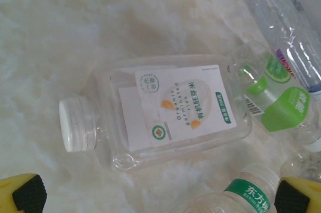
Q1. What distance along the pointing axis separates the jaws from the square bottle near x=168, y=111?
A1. 9.3 centimetres.

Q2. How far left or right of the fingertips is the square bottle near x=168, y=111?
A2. 0.7 centimetres right.

